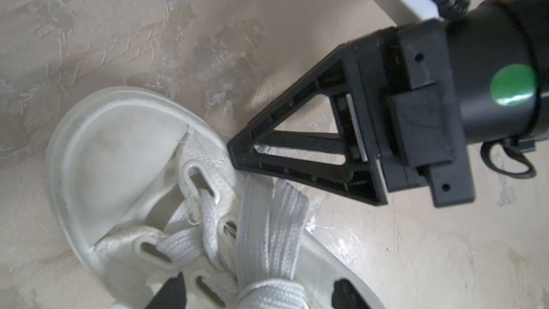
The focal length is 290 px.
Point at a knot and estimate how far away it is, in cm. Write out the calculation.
Pixel: (273, 299)
Endpoints: (238, 295), (307, 304)
Span in pixels = √((307 − 238)² + (304 − 295)²) = 70 px
Actual span ≈ 3.0 cm
Depth = focal length × actual span ÷ span in pixels = 290 × 3.0 ÷ 70 = 12.4 cm
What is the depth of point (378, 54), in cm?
11.7
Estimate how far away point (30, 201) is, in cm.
16.1
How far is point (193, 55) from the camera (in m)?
0.199
